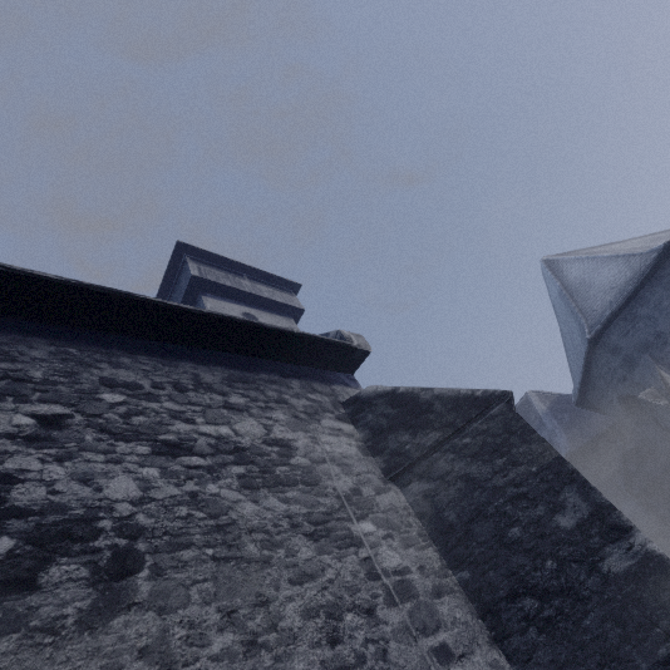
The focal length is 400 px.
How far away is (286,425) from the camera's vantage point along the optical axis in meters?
4.43

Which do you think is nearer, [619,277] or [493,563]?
[493,563]

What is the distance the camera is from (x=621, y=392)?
10294 millimetres

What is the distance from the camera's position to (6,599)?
211cm

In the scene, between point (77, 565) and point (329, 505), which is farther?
point (329, 505)

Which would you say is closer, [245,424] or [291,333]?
[245,424]

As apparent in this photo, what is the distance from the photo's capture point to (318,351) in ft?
18.8

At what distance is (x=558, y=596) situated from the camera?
3170 mm

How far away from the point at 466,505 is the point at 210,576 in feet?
8.27

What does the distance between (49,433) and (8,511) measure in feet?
2.24

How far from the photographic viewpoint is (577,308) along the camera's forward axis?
38.4 ft

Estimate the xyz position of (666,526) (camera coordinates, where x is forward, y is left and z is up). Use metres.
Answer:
(9.37, -8.29, -4.79)

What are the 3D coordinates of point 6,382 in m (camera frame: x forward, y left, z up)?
(3.29, 2.57, -0.38)

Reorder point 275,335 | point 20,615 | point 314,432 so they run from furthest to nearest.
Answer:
point 275,335
point 314,432
point 20,615

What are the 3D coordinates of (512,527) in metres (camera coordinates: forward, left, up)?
(3.62, -1.68, -1.82)

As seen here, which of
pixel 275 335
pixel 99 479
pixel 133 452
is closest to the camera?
pixel 99 479

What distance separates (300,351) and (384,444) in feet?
5.78

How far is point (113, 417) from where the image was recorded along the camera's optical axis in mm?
3460

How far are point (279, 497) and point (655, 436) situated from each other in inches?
442

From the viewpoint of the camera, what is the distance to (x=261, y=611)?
2.59 meters

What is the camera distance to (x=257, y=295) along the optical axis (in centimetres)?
1281

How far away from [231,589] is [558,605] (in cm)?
265

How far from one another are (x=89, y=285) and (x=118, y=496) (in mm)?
2204
